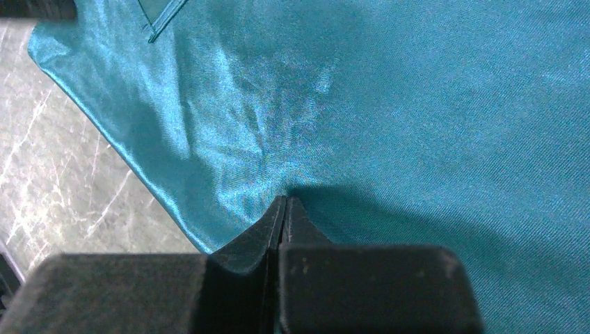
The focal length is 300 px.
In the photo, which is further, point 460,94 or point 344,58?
point 344,58

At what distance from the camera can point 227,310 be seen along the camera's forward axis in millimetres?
44

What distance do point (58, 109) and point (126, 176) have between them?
0.11 metres

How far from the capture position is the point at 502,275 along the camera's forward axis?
0.11m

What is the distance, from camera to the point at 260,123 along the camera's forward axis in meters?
0.16

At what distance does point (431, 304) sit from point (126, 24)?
0.25m

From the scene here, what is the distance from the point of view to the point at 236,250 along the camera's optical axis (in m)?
0.08

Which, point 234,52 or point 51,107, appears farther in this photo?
point 51,107

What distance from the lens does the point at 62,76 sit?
0.24 m

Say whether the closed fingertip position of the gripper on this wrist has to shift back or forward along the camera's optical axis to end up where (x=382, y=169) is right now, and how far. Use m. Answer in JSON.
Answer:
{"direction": "back", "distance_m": 0.018}

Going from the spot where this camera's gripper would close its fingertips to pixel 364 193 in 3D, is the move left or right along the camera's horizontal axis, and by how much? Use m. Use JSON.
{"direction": "right", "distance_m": 0.034}

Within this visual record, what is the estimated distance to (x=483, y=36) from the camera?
0.11m

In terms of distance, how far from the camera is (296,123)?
15.2 cm

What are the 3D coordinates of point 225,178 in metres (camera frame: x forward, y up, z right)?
(0.174, -0.007, -0.043)

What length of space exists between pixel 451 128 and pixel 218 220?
0.424 ft

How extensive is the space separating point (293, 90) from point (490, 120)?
0.287ft

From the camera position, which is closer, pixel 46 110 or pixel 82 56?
pixel 82 56

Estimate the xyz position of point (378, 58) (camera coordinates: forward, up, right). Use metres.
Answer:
(0.132, 0.047, 0.034)

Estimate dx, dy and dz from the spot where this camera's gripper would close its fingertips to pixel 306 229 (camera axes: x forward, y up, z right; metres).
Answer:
(-0.050, -0.002, 0.008)

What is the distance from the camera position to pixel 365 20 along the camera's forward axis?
5.24 inches

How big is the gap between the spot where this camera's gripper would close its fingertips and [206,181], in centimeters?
6.1

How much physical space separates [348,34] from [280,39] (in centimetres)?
3.7

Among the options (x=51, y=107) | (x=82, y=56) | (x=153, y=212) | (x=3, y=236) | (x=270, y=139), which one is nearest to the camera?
(x=270, y=139)

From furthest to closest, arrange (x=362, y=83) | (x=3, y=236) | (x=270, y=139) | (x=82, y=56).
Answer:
(x=3, y=236) → (x=82, y=56) → (x=270, y=139) → (x=362, y=83)

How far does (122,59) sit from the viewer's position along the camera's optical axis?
0.21 m

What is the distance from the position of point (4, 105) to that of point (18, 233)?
0.451 ft

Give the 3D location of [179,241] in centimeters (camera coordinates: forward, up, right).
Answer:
(20.0, -5.0, -8.0)
